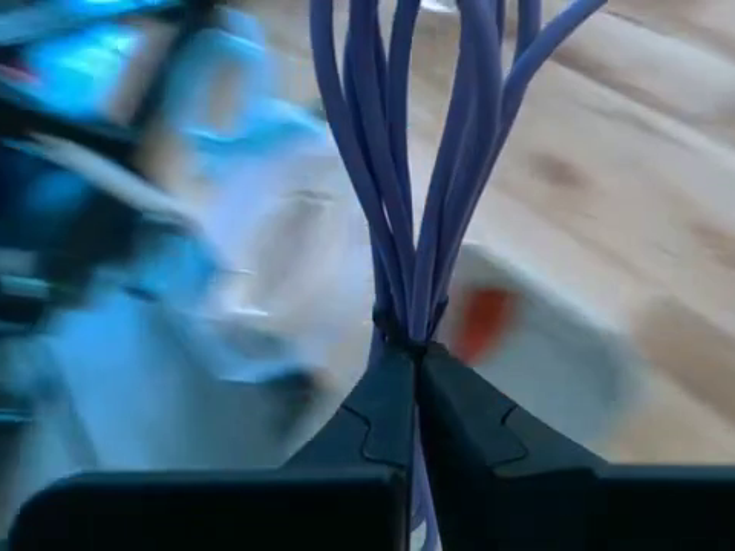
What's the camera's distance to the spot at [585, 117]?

34.9 cm

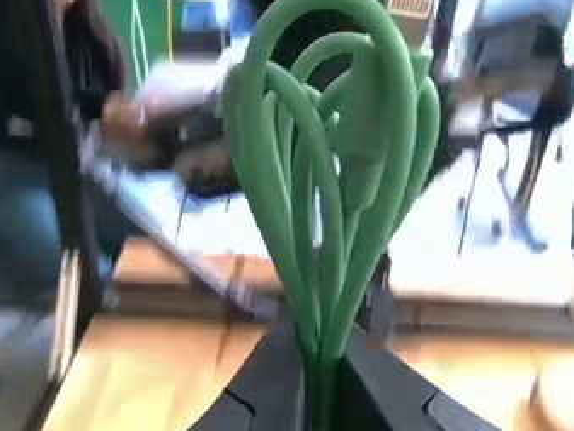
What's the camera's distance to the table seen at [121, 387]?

66.2 cm

